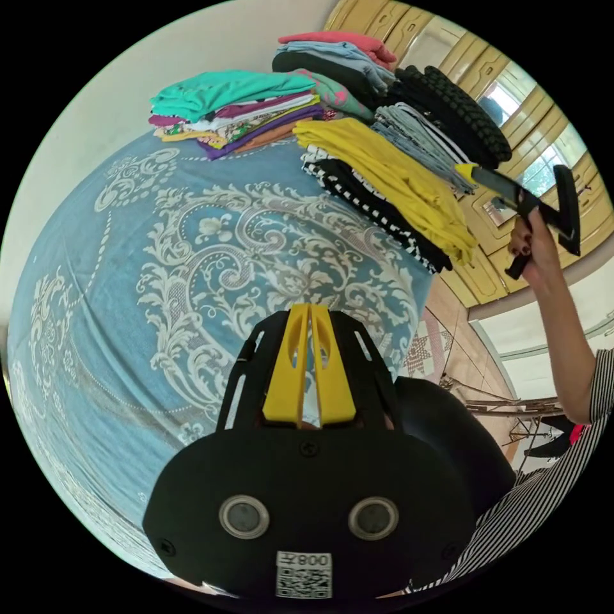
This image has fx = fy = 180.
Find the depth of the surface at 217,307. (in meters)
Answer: 0.280 m
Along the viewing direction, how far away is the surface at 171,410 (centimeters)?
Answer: 21.6 cm
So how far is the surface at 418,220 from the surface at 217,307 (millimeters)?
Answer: 480 mm
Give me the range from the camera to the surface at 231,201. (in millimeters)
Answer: 344 mm
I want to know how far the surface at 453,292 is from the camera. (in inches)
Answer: 66.2 in
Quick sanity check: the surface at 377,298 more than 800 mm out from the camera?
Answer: no
